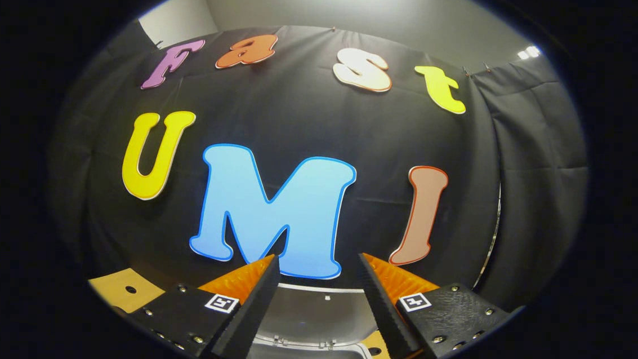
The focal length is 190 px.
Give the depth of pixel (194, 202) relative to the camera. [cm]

The camera is 34.7 cm from pixel (194, 202).

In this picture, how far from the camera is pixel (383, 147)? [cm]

Looks like 40.0 cm.

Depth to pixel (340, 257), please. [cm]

It's about 35.3 cm away.

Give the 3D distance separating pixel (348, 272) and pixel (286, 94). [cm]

51.3 cm or so.

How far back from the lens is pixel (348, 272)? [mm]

About 356 mm.

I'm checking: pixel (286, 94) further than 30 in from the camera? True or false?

false

